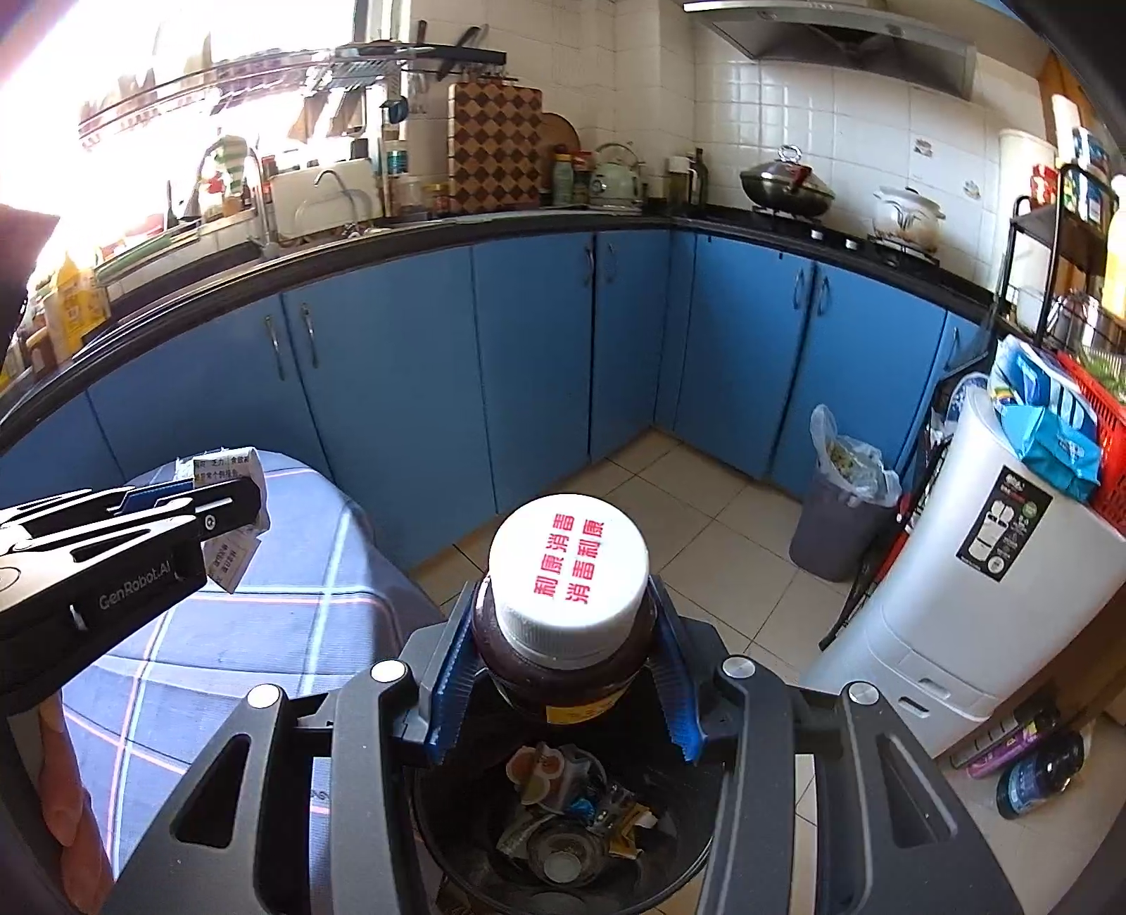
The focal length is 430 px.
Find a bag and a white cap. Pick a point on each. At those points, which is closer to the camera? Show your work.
Bag: at (850, 465), depth ≈ 90.3 cm
White cap: at (568, 560), depth ≈ 7.7 cm
Compare the depths: 7.7 < 90.3
Closer to the camera: white cap
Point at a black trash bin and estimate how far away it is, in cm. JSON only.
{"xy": [838, 526], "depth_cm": 91.0}
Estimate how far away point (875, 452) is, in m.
0.941
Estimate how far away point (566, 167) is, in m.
1.286
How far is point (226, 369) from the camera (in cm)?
51.5
